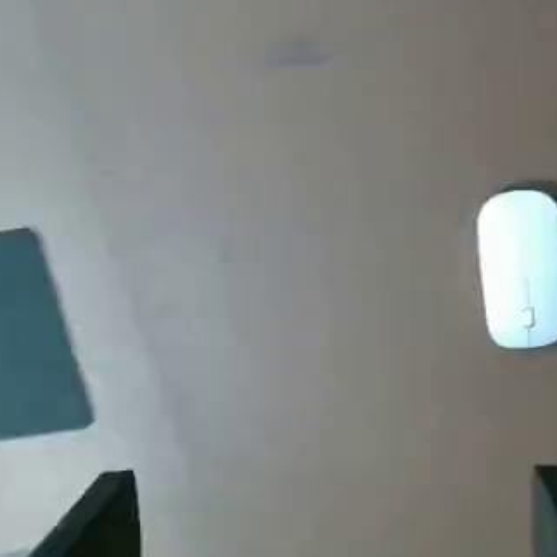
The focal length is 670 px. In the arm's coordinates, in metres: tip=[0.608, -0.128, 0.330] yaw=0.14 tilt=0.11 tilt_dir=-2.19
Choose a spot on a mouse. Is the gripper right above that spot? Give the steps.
Mouse: at (524, 265)
Where the gripper would land: (401, 226)
Offset right in the picture ≈ 0.084 m
Offset up in the picture ≈ -0.022 m
Picture right, in the arm's axes = (cos(yaw), sin(yaw)) = (cos(0.14), sin(0.14)) = (0.990, 0.140)
Picture up, in the arm's axes = (-sin(yaw), cos(yaw)) = (-0.140, 0.990)
Move = offset right × picture right + offset up × picture up = 0.084 × (0.990, 0.140) + (-0.022) × (-0.140, 0.990) = (0.086, -0.010) m
New position = tip + move = (0.608, -0.128) + (0.086, -0.010) = (0.694, -0.138) m
Distance to move = √(0.086² + (-0.010)²) = 0.087 m
Lined up (within 0.02 m)? 0.087 ≥ 0.02, so no
